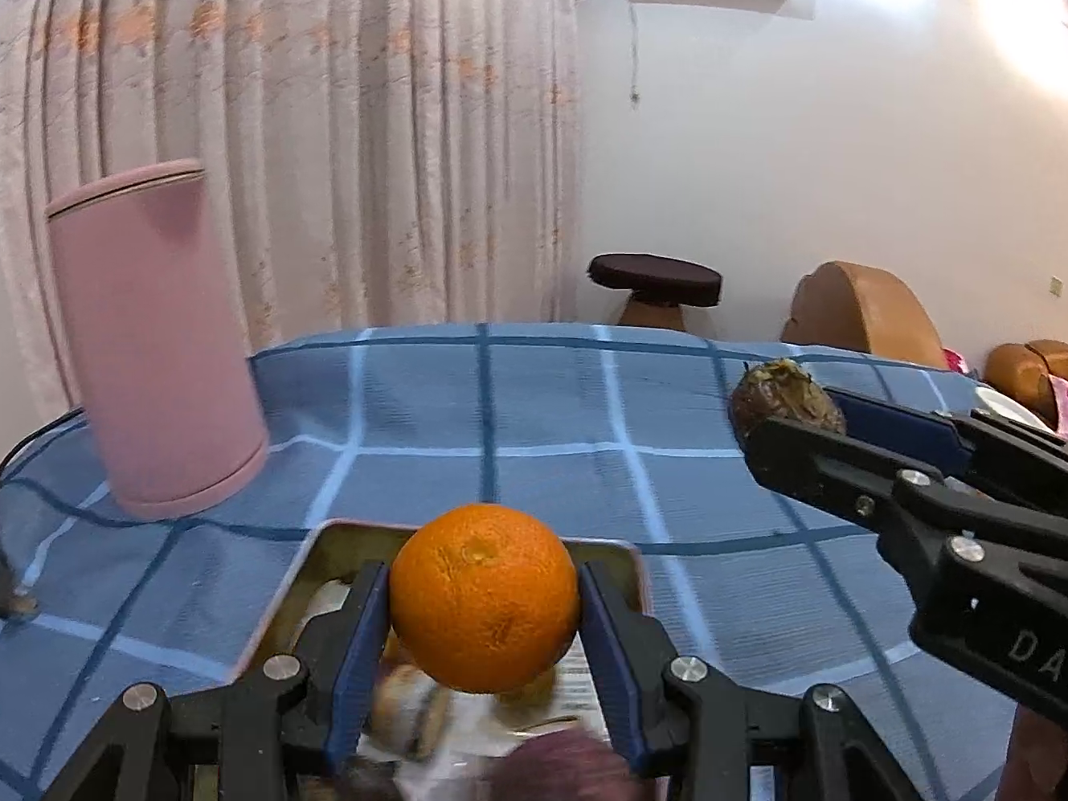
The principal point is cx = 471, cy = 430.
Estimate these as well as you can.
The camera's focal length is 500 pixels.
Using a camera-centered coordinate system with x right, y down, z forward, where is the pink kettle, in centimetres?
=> (-19.7, -7.2, 24.3)
